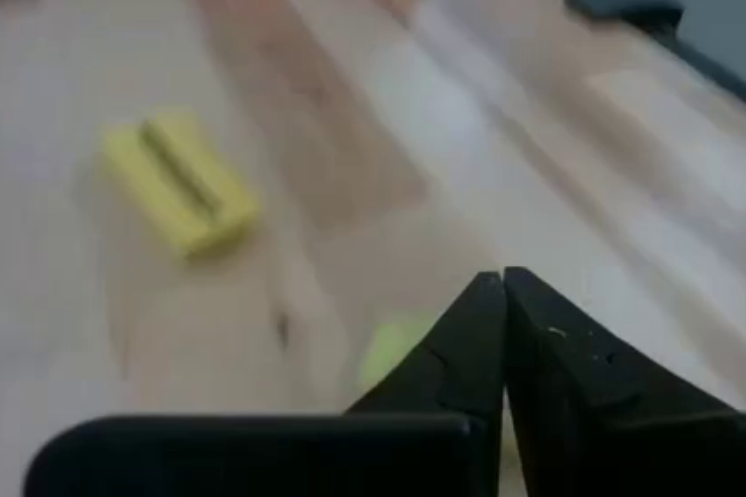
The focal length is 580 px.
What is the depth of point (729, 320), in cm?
15.6
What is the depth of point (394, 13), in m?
0.259
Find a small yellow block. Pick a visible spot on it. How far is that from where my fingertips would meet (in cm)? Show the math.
Where the fingertips would meet: pixel (506, 294), depth ≈ 11.0 cm
Small yellow block: pixel (195, 202), depth ≈ 14.6 cm
Ahead = object depth - fingertip depth = 14.6 - 11.0 = 3.6 cm
Right of the fingertips ≈ -7.5 cm
Down from the fingertips ≈ -1.7 cm
Straight-line distance = √(ahead² + right² + down²) = √(3.6² + (-7.5)² + (-1.7)²) = 8.5 cm
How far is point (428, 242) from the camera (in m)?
0.162
